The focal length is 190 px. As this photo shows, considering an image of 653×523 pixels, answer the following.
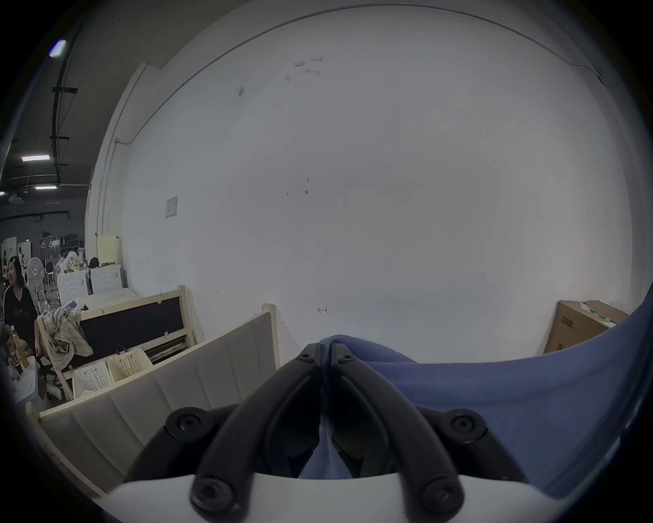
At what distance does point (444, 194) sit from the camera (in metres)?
0.686

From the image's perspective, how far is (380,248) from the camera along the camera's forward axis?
0.799 metres

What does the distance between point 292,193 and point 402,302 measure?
0.724 meters

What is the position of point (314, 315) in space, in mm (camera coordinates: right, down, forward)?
(-64, 259, 920)

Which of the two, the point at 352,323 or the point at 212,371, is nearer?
the point at 212,371

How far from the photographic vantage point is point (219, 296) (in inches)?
44.04

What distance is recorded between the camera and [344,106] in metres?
0.776

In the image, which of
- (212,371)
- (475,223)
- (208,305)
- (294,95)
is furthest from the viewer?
(208,305)

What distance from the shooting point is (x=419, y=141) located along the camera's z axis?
2.260 ft

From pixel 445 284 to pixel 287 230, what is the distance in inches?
30.19

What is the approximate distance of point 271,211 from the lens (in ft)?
3.104

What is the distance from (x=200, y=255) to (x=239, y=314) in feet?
1.638

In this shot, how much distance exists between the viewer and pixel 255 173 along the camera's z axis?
3.164 feet

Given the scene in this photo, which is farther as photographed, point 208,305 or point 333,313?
point 208,305

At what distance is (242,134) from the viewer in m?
0.979

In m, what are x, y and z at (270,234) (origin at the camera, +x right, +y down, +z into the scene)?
(-0.288, -0.141, 0.958)

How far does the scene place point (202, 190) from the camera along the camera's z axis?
3.645 ft

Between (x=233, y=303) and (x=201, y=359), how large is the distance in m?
0.604

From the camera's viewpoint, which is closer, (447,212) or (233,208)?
(447,212)

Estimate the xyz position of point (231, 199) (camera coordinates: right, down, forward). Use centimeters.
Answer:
(-57.0, -37.7, 102.8)

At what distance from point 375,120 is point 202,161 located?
3.935 feet

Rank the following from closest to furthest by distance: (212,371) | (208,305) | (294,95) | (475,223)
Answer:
(212,371)
(475,223)
(294,95)
(208,305)

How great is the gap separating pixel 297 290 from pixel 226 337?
0.406 metres
